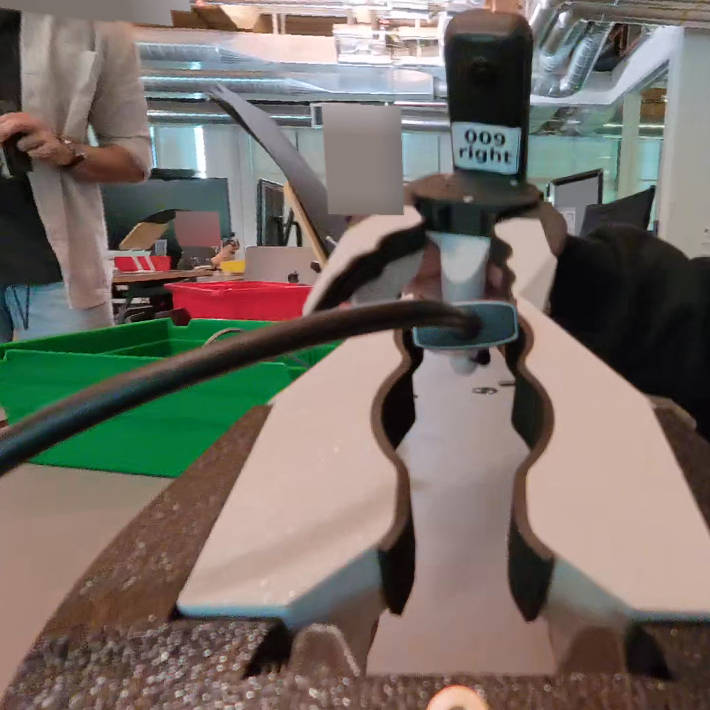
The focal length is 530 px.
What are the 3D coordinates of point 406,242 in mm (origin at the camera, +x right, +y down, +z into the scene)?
(28, -56, 268)

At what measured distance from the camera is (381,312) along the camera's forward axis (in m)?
0.086

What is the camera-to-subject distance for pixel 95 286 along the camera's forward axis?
4.513 feet

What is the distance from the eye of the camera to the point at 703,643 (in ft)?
0.174

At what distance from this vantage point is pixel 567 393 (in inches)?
3.65

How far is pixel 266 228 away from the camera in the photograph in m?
2.493

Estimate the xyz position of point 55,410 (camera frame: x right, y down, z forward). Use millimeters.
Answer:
(-34, 7, 71)

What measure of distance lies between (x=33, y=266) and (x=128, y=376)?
137.5 centimetres

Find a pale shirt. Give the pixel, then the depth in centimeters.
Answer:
[81,235], 133.3 centimeters

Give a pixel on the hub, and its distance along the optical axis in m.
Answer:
(462, 324), 0.103 m

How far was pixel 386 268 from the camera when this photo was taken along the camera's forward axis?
26.6cm

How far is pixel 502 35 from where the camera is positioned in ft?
0.816

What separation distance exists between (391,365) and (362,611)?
48 mm

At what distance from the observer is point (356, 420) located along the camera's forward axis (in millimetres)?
94

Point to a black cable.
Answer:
[117, 400]
